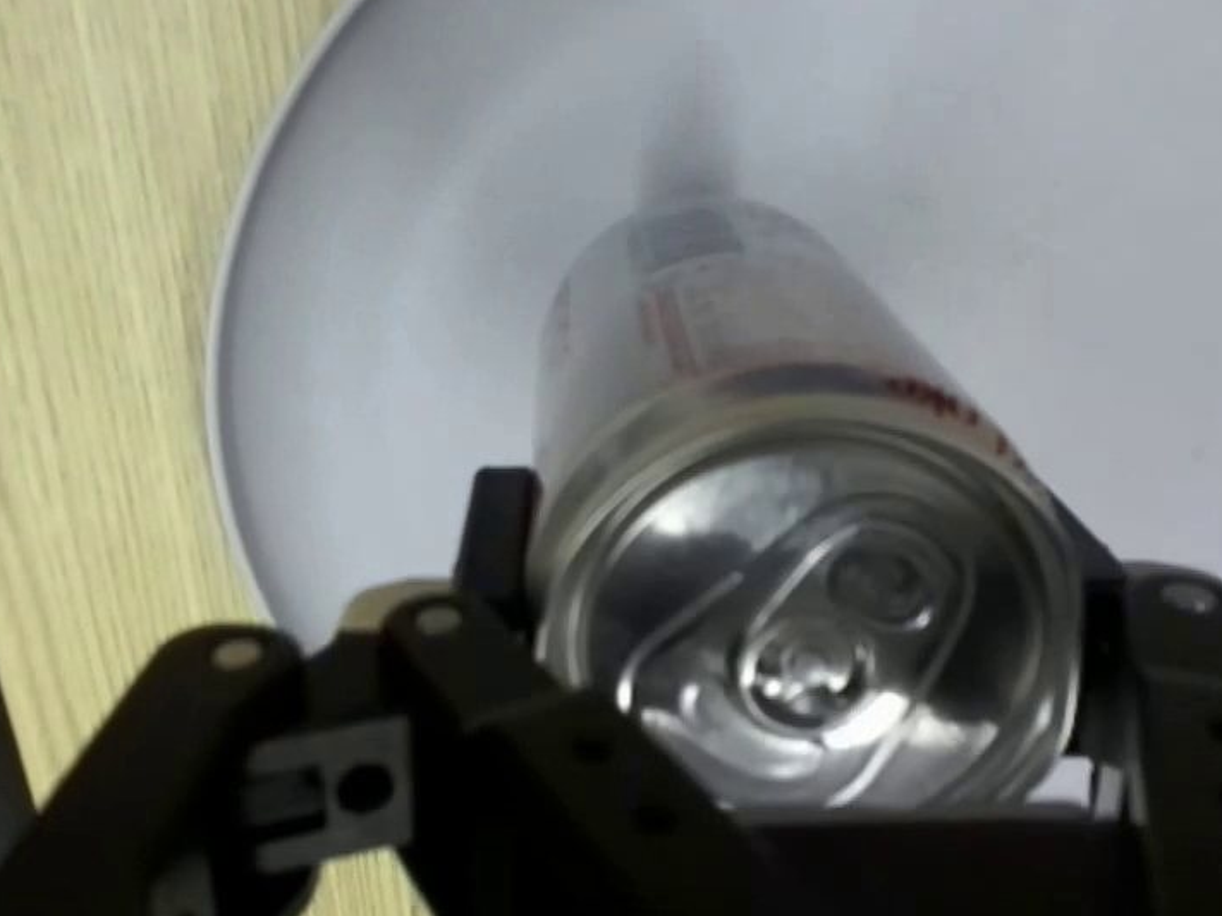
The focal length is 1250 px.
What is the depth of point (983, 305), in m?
0.255
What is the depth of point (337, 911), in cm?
33.7
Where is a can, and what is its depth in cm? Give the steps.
Position in the image: (805, 580)
Edges: (545, 502), (1052, 502)
Size in the image = 1052 - 545 = 507 px
Real size ≈ 5.3 cm
Distance from the camera = focal length × real size / size in the image = 1250 × 5.3 / 507 = 13.1 cm
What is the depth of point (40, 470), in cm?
28.3
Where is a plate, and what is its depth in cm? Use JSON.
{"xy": [1080, 35], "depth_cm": 23.2}
